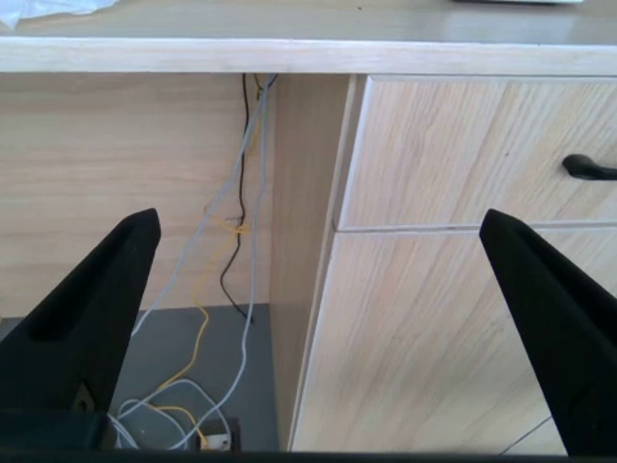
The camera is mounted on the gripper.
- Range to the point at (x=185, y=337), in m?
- About 1.073m.
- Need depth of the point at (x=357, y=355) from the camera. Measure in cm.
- About 53.0cm.
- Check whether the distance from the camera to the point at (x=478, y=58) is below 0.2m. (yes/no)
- No.
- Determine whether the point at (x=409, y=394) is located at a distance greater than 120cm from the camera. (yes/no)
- No.
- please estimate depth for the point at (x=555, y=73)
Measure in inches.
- About 10.7in.
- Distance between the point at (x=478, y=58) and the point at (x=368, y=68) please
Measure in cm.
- About 6.6cm.
